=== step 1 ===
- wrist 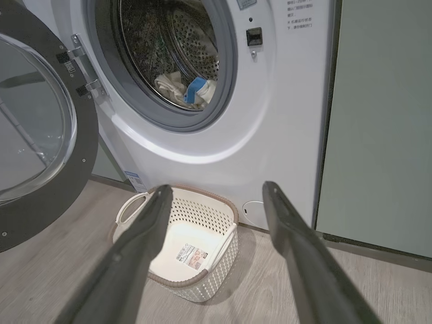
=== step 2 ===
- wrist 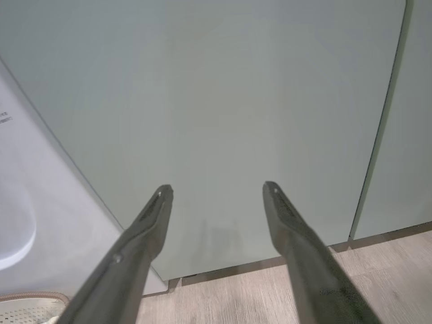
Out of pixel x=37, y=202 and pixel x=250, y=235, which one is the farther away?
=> pixel x=250, y=235
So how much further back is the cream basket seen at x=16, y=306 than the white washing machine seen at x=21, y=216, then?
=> approximately 4.2 inches
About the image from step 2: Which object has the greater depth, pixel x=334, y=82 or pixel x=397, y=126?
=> pixel x=397, y=126
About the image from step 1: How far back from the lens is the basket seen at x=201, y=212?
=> approximately 24.3 inches
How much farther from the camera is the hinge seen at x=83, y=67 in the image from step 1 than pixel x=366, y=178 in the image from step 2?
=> 4.5 inches
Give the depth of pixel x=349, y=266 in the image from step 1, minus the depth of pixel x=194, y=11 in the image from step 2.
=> 11.6 inches
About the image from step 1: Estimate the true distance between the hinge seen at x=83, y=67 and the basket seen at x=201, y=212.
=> approximately 17.8 inches
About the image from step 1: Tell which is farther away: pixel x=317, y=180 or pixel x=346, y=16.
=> pixel x=317, y=180
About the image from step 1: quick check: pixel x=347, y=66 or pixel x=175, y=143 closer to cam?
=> pixel x=347, y=66
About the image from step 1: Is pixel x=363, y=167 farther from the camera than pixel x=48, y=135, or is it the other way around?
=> pixel x=48, y=135
